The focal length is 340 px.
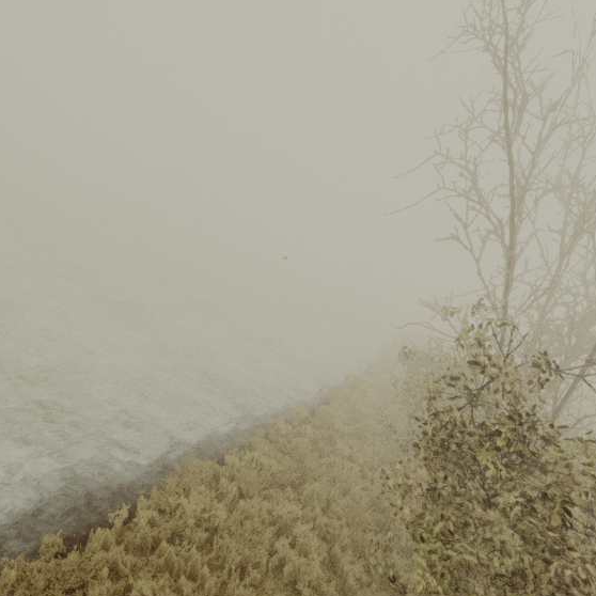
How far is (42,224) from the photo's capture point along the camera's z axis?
26.8 metres

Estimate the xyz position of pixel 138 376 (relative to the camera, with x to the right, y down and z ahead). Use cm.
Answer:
(-539, 267, 1132)

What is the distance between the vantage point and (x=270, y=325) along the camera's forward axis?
21802mm

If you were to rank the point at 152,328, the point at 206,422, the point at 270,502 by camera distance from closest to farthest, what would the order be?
the point at 270,502
the point at 206,422
the point at 152,328

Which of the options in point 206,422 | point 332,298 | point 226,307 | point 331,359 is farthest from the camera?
point 332,298

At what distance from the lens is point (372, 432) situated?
37.0ft

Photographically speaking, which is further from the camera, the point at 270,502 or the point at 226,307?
the point at 226,307

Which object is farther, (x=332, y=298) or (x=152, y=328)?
(x=332, y=298)

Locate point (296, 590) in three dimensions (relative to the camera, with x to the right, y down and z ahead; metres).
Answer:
(-0.03, 5.12, 5.89)

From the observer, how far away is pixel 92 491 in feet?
21.0

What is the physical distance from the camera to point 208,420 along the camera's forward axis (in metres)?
9.85

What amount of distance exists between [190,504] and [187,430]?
3319 millimetres

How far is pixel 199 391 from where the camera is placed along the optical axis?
11438 mm

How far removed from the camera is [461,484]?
5.32 m

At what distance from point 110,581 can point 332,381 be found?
38.3ft

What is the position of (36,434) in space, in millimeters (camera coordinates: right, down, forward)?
(-5895, 3083, 7473)

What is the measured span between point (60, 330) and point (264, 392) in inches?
315

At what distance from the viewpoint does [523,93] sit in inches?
236

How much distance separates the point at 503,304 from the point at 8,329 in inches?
582

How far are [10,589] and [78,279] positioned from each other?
17.2 m

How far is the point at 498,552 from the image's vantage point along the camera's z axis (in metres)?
4.27

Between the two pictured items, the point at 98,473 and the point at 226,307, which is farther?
the point at 226,307
